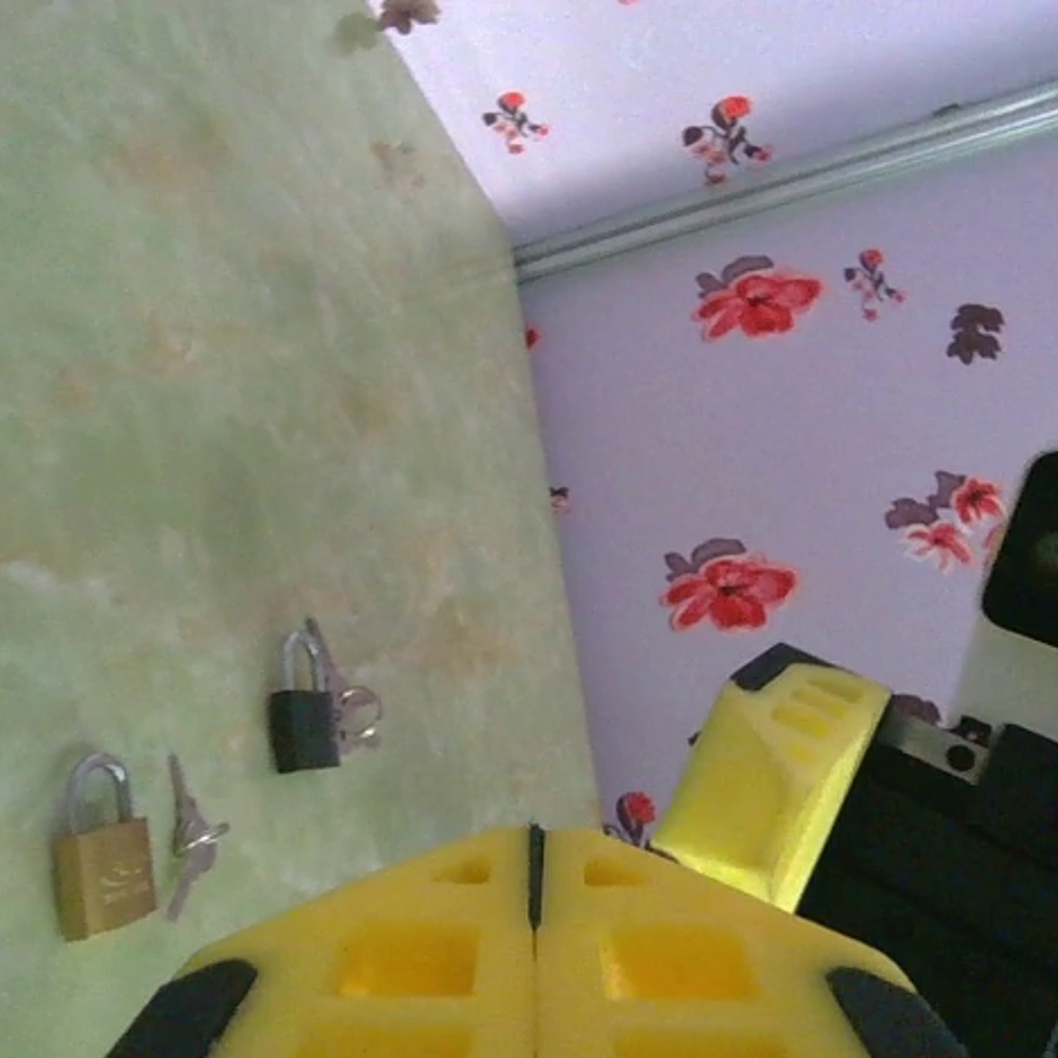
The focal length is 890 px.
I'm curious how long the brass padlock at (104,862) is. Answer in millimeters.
41 millimeters
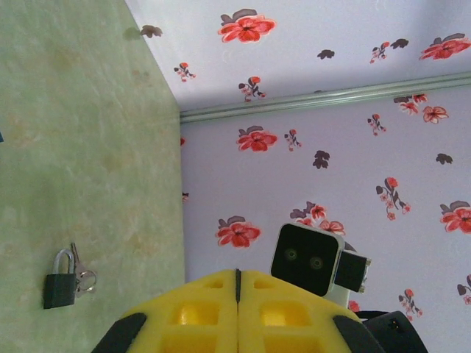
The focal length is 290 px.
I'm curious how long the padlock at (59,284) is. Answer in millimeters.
48 millimeters
